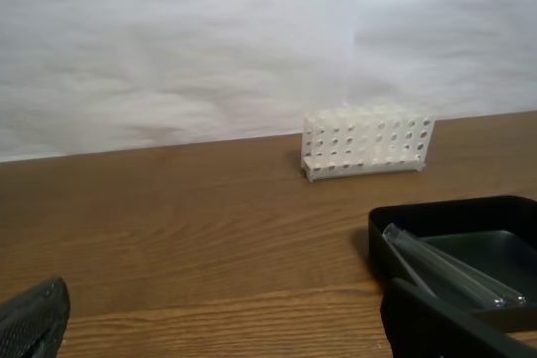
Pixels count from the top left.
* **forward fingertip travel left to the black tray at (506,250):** 0.218 m
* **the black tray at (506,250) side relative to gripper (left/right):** Right
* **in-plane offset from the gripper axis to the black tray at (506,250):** Right by 0.288 m; down by 0.143 m
